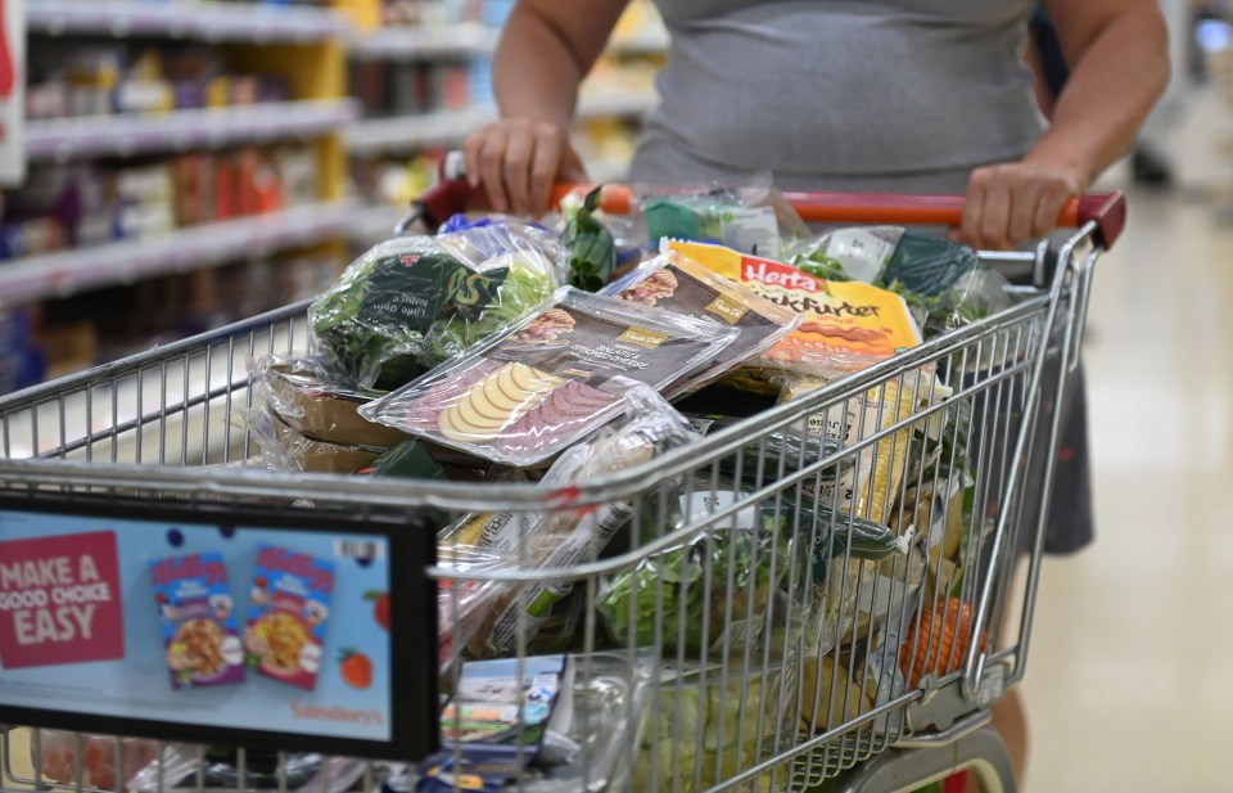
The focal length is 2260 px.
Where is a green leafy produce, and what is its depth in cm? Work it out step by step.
Location: (421, 306)
Edge pixels: (319, 345), (550, 260)
Apparent size = √((550 - 319)² + (345 - 260)²) = 246 px
Physical size ≈ 17.2 cm
Depth = focal length · physical size / apparent size = 2260 · 17.2 / 246 = 158.0 cm
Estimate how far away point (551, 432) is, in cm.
142.0
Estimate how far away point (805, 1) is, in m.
1.976
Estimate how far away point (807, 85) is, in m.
1.972
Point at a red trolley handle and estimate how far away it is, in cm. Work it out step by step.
Location: (827, 206)
Edge pixels: (416, 201), (1125, 216)
Apparent size = √((1125 - 416)² + (216 - 201)²) = 709 px
Physical size ≈ 57.4 cm
Depth = focal length · physical size / apparent size = 2260 · 57.4 / 709 = 183.0 cm
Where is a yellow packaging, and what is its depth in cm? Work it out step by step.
Location: (823, 312)
Edge pixels: (667, 243), (913, 346)
Apparent size = √((913 - 667)² + (346 - 243)²) = 267 px
Physical size ≈ 19.0 cm
Depth = focal length · physical size / apparent size = 2260 · 19.0 / 267 = 160.8 cm
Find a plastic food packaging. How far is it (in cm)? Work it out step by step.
Location: (550, 377)
Edge pixels: (362, 415), (737, 330)
Apparent size = √((737 - 362)² + (415 - 330)²) = 385 px
Physical size ≈ 25.1 cm
Depth = focal length · physical size / apparent size = 2260 · 25.1 / 385 = 147.3 cm
